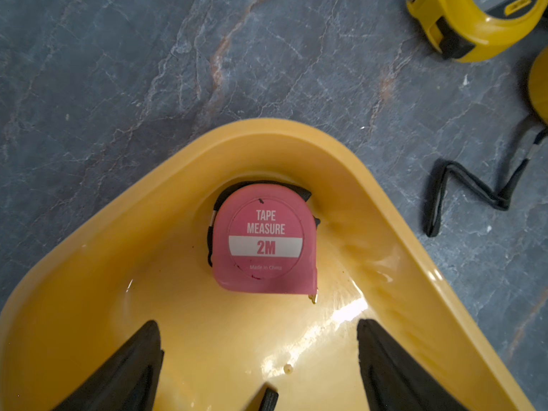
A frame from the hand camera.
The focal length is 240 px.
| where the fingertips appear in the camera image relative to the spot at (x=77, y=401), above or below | above |
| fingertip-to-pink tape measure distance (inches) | 2.0 |
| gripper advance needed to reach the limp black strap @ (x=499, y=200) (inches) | 3.1 |
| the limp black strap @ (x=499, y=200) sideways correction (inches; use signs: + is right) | 6.3 |
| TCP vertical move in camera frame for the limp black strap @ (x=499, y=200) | up |
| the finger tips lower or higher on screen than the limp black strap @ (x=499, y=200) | lower |
